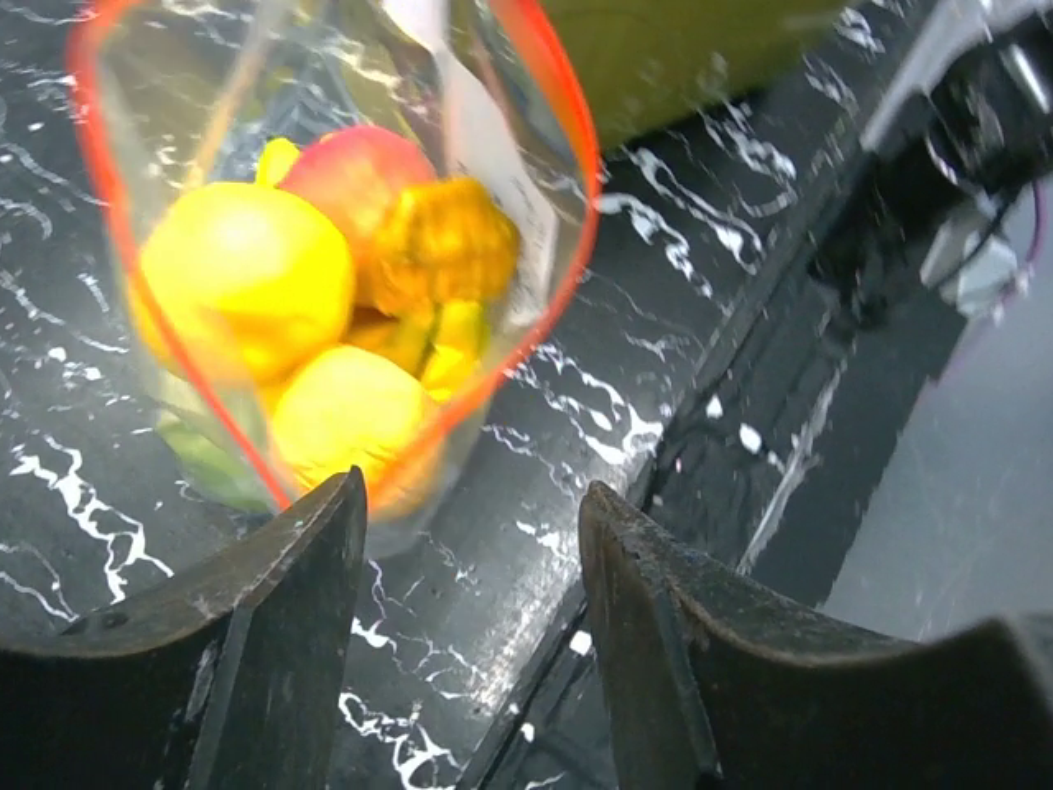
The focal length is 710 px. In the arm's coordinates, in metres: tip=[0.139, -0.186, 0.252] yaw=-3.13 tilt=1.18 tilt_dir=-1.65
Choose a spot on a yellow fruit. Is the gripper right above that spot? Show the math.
Yellow fruit: pixel (245, 264)
Going straight down, the gripper lands at: (381, 568)
Offset right in the image ~ -0.057 m
Offset up in the image ~ 0.077 m
Image right, in the arm's axes = (cos(yaw), sin(yaw)) = (cos(-3.13), sin(-3.13)) = (-1.000, -0.012)
Image up, in the arm's axes = (-sin(yaw), cos(yaw)) = (0.012, -1.000)
Move = offset right * image right + offset up * image up = -0.057 * (-1.000, -0.012) + 0.077 * (0.012, -1.000) = (0.058, -0.076) m
New position = tip + move = (0.139, -0.186) + (0.058, -0.076) = (0.197, -0.262) m
Length of the move = sqrt(0.058**2 + (-0.076)**2) = 0.096 m
Lined up (within 0.02 m)? 0.096 >= 0.02, so no
